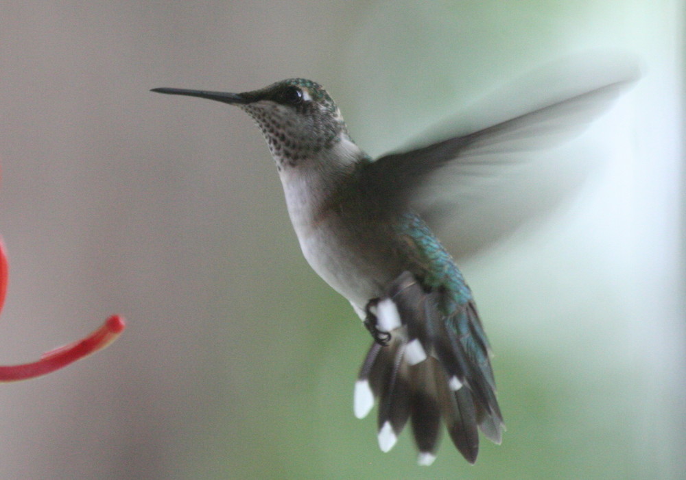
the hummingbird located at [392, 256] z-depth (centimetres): 18
